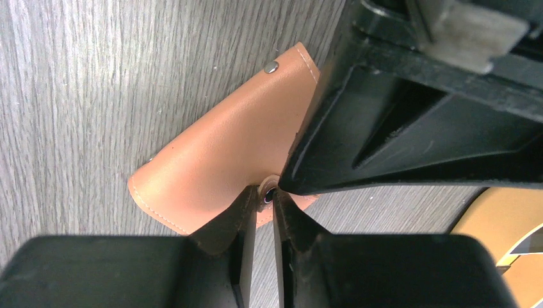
- The spot at (98,199) is further than the spot at (203,74) by how much?
- ~2.5 centimetres
- Quick one: the spot at (270,112) or the spot at (390,164), which is farther out from the camera?
- the spot at (270,112)
- what is distance between the spot at (98,199) and the spot at (436,127)
- ~16.1 centimetres
- Which of the spot at (196,268) and the spot at (436,127) is the camera farther from?
- the spot at (436,127)
- Could you check if the spot at (15,51) is closer to the camera than 6 centimetres?
- no
